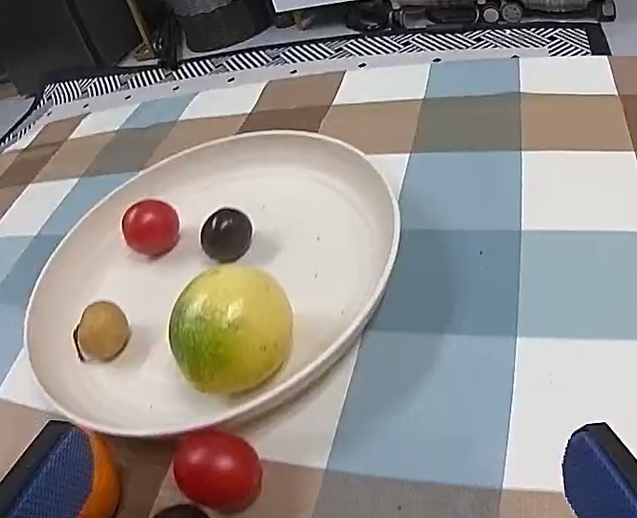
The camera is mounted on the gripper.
The spot at pixel (176, 403) lies at roughly 238 mm from the camera.
The spot at pixel (322, 468) is at a depth of 203 mm.
Measured from the camera, the spot at pixel (205, 31) is 1807 mm away.
